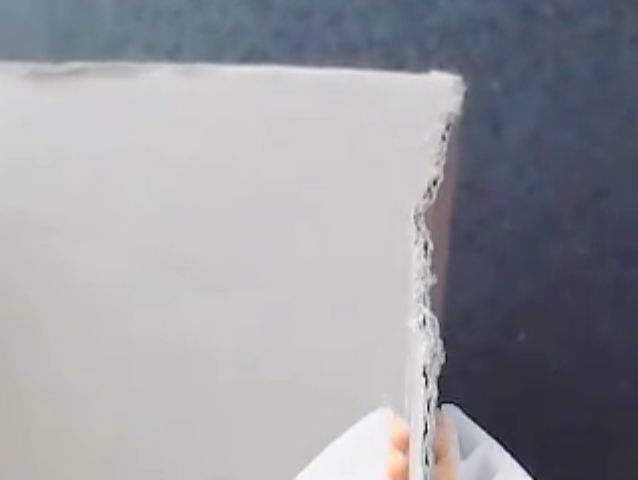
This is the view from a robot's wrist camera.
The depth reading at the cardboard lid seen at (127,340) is 20 cm.
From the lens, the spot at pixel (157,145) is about 19 cm away.
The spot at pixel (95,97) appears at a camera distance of 20 cm.
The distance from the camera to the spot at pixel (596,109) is 28 cm.
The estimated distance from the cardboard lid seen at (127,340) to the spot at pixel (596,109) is 14 cm.
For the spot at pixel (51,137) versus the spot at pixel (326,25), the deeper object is the spot at pixel (326,25).
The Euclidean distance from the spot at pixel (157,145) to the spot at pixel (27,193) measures 3 cm.
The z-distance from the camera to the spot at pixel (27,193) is 21 cm.
